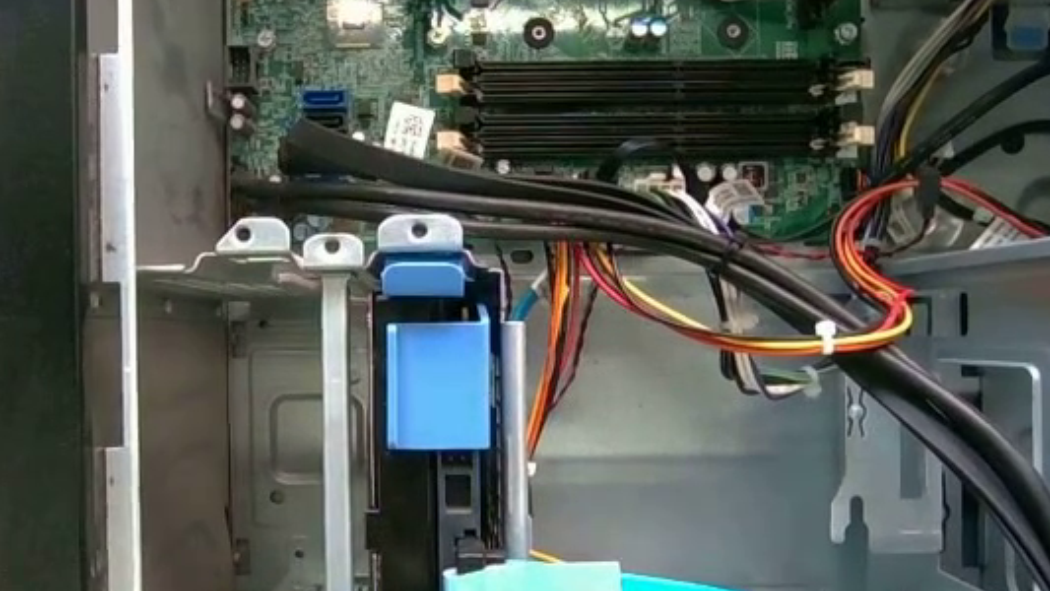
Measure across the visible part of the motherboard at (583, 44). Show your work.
Actual span ≈ 24.3 cm
Opposite edges: (230, 38), (860, 49)
Span in pixels = √((860 − 230)² + (49 − 38)²) = 630 px
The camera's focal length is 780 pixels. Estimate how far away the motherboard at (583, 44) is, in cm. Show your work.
Distance = focal length × actual span ÷ span in pixels = 780 × 24.3 ÷ 630 = 30.1 cm
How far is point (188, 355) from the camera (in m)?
0.265
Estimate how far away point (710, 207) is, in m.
0.284
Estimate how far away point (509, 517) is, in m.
0.171
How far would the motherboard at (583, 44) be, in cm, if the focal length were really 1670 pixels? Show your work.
Distance = focal length × actual span ÷ span in pixels = 1670 × 24.3 ÷ 630 = 64.4 cm
